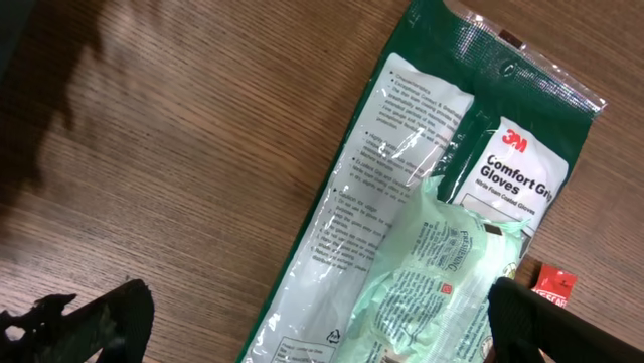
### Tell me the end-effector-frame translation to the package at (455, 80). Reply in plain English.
Roughly 7.4 cm to the right, 4.4 cm up and 11.6 cm forward.

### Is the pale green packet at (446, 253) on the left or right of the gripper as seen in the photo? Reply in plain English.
For the pale green packet at (446, 253), it's right.

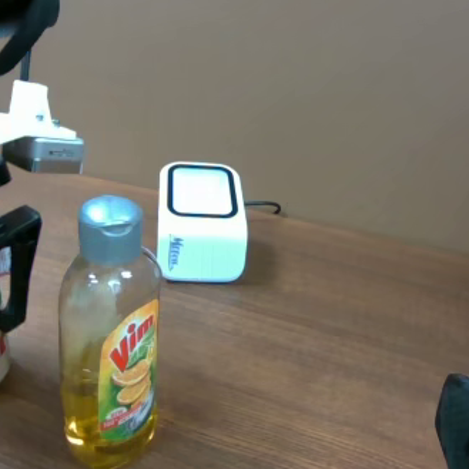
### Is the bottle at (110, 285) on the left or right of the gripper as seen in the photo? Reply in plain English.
For the bottle at (110, 285), it's left.

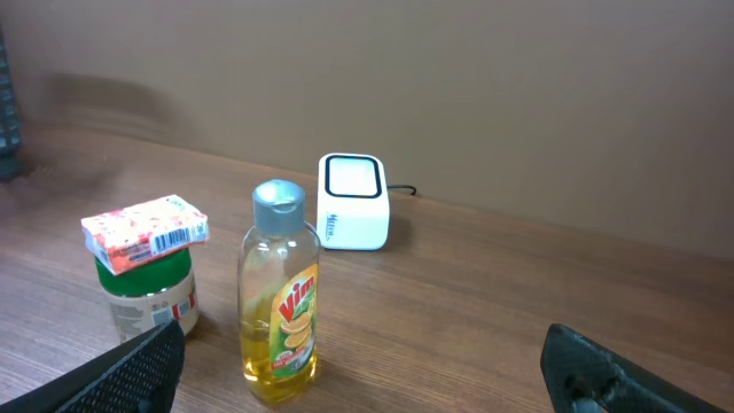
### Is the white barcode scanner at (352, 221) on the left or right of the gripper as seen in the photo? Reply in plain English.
For the white barcode scanner at (352, 221), it's left.

